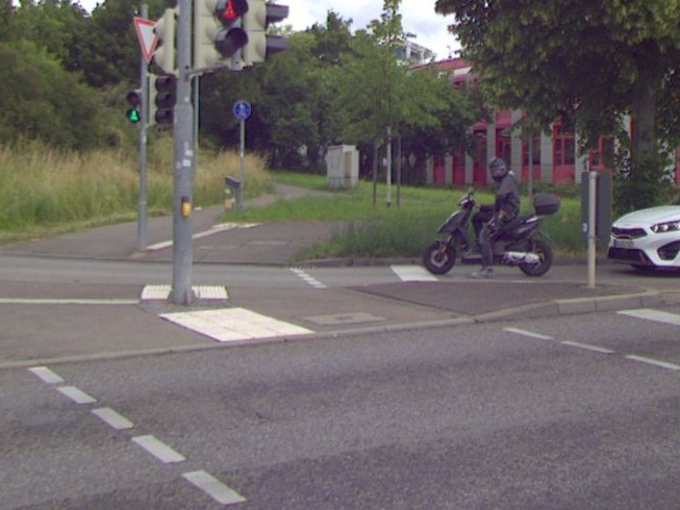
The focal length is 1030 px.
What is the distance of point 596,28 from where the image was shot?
1846 centimetres

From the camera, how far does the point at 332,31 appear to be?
72.6 meters

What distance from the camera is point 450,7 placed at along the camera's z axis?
763 inches

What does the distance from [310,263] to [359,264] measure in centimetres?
76

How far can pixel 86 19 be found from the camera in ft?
177

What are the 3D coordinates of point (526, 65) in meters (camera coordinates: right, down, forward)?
(3.41, -3.35, 18.73)

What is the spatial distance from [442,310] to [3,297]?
4285 mm

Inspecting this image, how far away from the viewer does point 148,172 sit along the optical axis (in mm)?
27910

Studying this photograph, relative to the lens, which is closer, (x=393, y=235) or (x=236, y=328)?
(x=236, y=328)

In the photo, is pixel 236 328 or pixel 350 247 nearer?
pixel 236 328

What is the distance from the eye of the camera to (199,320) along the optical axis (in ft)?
30.3

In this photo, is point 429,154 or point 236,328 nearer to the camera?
point 236,328

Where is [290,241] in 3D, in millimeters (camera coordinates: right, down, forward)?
(-892, -239, 18627)

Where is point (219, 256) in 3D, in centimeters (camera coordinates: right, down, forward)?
(-202, 1, 1737)

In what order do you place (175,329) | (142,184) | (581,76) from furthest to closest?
(142,184), (581,76), (175,329)

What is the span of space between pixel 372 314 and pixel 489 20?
1049 centimetres

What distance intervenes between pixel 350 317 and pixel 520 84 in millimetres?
10439

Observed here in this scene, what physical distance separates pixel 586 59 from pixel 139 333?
46.0ft

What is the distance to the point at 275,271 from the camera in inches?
559

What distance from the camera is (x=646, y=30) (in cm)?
1661

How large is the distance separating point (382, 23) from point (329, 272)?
14269mm

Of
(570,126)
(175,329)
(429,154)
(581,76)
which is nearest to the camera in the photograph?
(175,329)

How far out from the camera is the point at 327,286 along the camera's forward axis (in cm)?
1137
